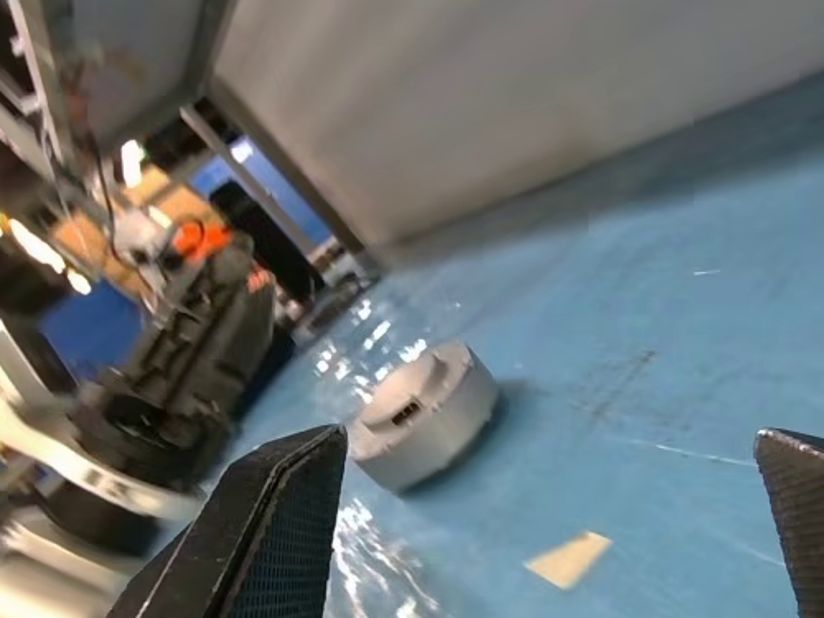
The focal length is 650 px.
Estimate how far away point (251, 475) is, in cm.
7.9
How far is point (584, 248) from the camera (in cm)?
52.3
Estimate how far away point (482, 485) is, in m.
0.35
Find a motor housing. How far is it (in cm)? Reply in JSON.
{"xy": [426, 412], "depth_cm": 36.8}
